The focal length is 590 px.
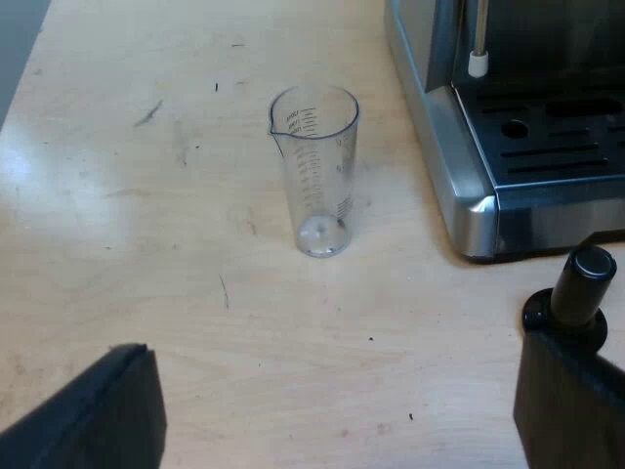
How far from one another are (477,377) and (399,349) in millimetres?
48

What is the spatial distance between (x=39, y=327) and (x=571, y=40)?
0.416m

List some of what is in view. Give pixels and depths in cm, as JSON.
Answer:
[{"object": "steam wand", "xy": [477, 65], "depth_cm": 40.3}]

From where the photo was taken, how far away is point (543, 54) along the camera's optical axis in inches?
17.07

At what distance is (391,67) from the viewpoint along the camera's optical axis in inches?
21.91

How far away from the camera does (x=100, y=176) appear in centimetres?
47.6

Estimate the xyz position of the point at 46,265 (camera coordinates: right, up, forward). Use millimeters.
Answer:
(-192, -11, 419)

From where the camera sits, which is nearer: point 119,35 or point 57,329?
point 57,329

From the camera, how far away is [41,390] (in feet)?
1.176

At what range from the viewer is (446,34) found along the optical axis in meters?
0.415

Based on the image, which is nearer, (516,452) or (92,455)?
(92,455)

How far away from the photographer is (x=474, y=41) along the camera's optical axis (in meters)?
0.406

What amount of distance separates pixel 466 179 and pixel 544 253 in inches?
3.19

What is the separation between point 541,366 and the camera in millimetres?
106

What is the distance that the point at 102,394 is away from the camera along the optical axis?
94 mm

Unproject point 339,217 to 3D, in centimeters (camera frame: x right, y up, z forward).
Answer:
(1.3, 2.1, 39.5)

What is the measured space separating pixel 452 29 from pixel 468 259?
15.9 centimetres
